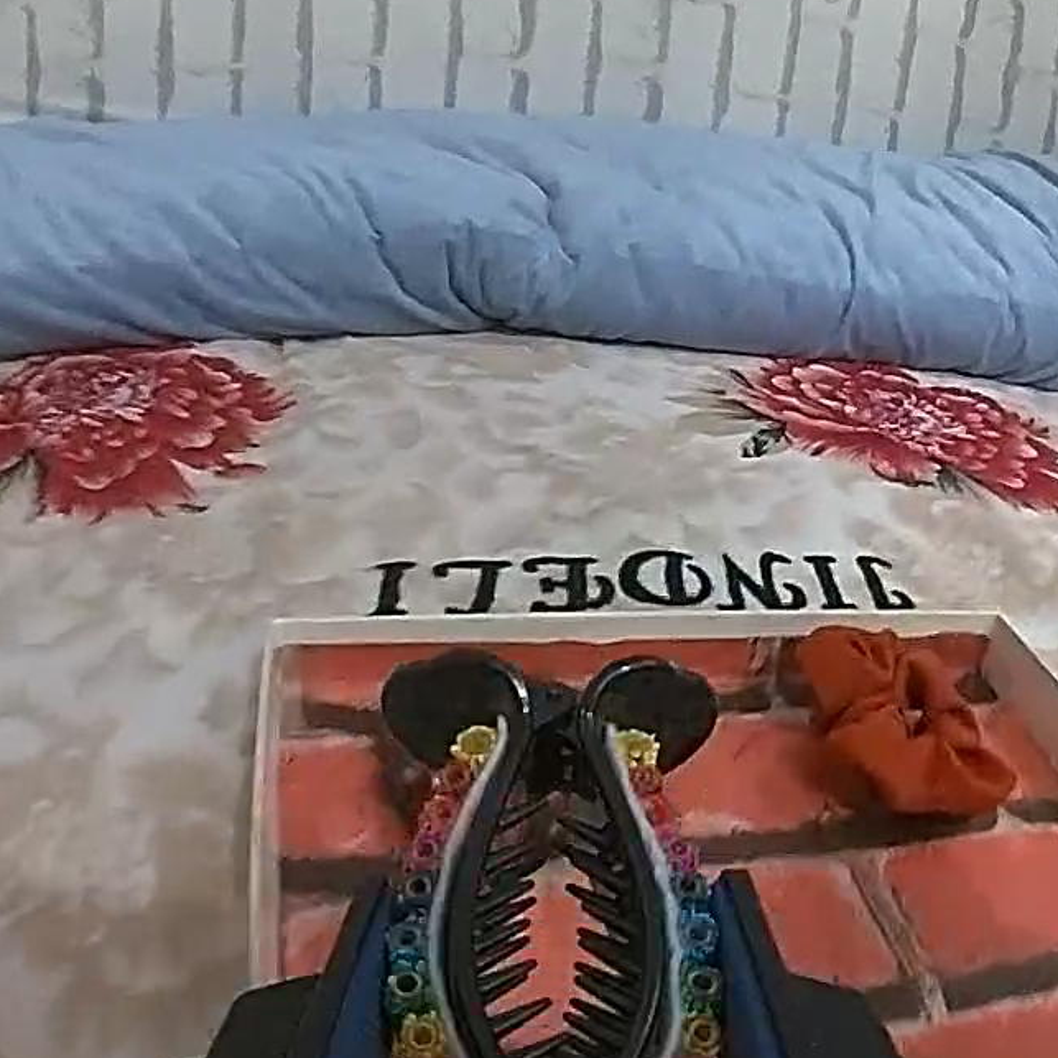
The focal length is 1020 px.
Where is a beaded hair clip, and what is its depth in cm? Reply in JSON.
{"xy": [535, 769], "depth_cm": 12.7}
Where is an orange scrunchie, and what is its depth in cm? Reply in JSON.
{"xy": [892, 709], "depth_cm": 37.0}
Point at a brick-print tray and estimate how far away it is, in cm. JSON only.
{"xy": [1002, 940], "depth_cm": 32.5}
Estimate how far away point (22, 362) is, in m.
0.675
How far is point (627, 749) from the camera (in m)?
0.127
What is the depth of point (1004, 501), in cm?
61.8
